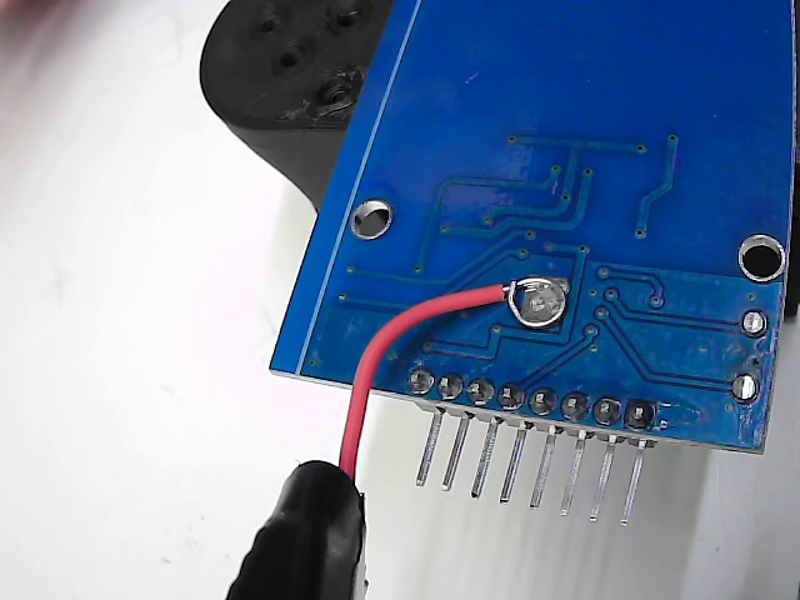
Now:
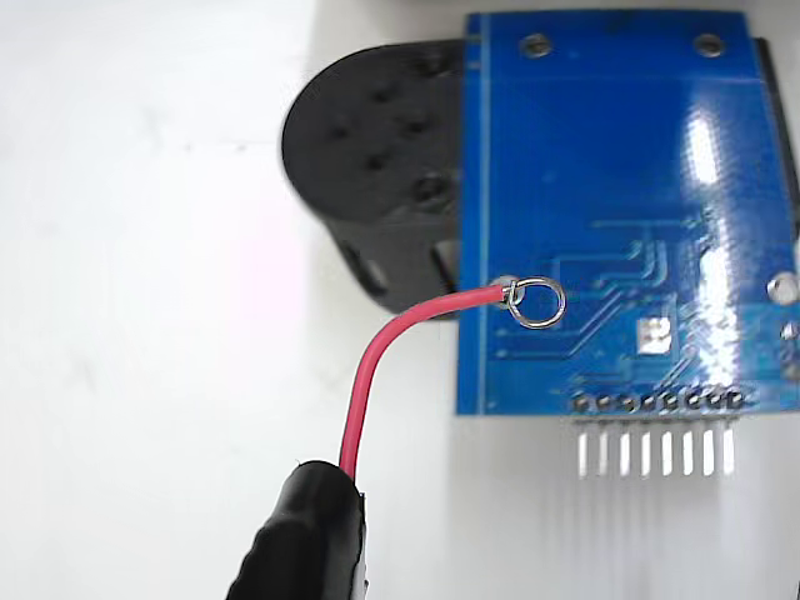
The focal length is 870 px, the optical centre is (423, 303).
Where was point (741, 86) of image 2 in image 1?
out of view
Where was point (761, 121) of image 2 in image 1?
[776, 27]
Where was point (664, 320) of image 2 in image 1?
[562, 281]
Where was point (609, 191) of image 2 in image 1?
[536, 101]
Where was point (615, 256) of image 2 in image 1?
[524, 184]
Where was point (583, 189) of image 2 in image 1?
[503, 96]
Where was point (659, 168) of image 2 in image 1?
[613, 75]
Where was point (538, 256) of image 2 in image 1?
[421, 177]
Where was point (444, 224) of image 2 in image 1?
[338, 132]
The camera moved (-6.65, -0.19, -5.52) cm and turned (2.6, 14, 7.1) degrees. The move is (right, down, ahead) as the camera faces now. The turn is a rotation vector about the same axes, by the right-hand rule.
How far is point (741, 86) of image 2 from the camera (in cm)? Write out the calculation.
In image 1: out of view, so can't triangulate
Estimated depth ≈ 21.4 cm
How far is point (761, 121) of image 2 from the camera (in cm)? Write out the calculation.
In image 1: (776, 27)
Lens distortion: too large to triangulate
Estimated depth ≈ 20.8 cm
